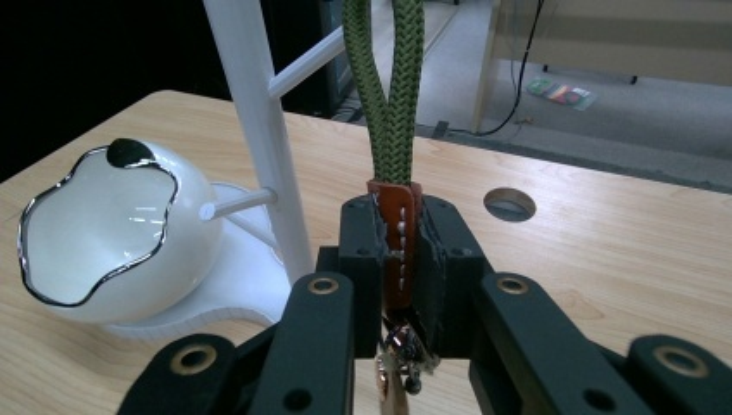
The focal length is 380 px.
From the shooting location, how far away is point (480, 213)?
1.192ft

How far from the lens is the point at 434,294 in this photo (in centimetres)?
8.2

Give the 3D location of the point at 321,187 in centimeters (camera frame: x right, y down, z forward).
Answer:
(-4.6, -2.1, 40.1)

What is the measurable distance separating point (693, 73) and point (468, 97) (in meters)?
0.87

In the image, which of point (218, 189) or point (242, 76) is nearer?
point (242, 76)

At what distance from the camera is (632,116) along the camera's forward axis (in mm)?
1685

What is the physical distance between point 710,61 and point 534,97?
732 mm

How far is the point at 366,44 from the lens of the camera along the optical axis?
0.10 m

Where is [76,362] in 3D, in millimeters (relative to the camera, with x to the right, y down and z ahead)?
(-212, 114, 274)

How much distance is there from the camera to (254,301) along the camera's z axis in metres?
0.29

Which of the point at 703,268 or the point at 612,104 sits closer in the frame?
the point at 703,268

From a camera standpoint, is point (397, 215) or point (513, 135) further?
point (513, 135)

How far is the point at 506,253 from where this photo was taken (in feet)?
1.07

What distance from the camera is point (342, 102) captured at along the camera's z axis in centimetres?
187.6

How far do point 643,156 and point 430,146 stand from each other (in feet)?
4.78

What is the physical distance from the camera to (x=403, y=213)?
94 mm

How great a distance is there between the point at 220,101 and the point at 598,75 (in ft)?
6.93

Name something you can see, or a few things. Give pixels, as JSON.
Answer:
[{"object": "green cord keyring", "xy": [389, 87]}]
